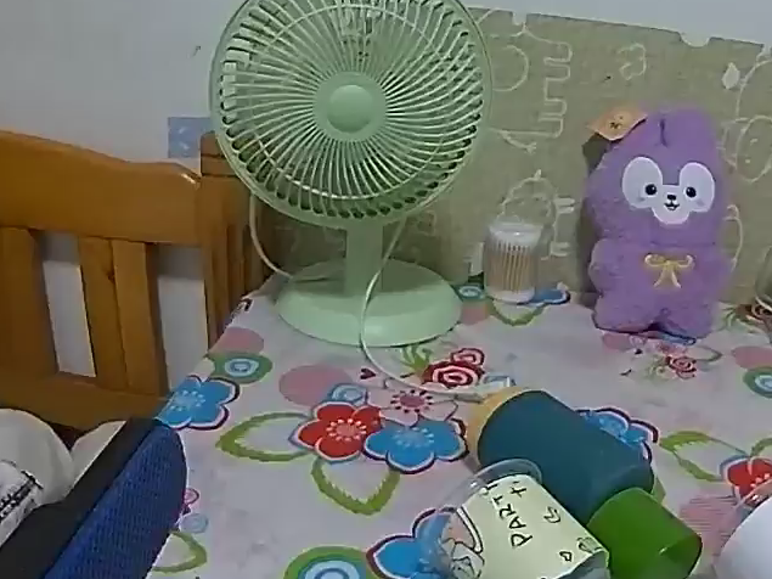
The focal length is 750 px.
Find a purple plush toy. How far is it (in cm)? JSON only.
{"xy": [660, 225], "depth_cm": 68.5}
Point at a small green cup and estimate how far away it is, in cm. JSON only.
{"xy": [644, 547], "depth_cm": 34.8}
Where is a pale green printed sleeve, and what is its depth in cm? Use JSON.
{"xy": [527, 554], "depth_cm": 32.1}
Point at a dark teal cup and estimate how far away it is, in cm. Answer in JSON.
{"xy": [563, 450], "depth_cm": 41.8}
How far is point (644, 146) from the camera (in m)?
0.716
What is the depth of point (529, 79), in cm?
74.9
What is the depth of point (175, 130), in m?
0.760
